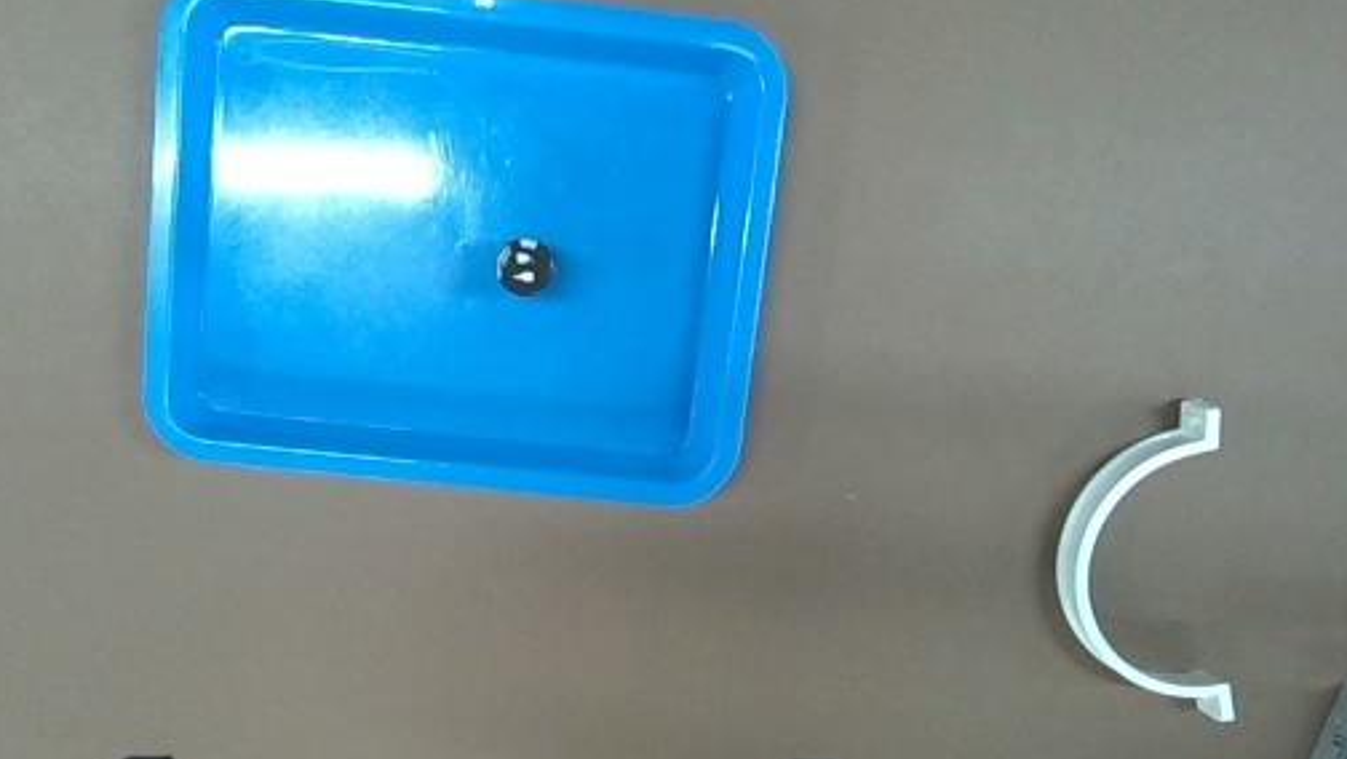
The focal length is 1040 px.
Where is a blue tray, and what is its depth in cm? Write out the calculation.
Pixel: (466, 223)
Endpoints: (152, 206), (764, 271)
Span in pixels = sqrt((764 - 152)**2 + (271 - 206)**2) = 615 px
True span ~ 33.4 cm
Depth = focal length * true span / span in pixels = 1040 * 33.4 / 615 = 56.5 cm
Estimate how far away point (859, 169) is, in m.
0.590
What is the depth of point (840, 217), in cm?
59.4
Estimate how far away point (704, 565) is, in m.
0.624
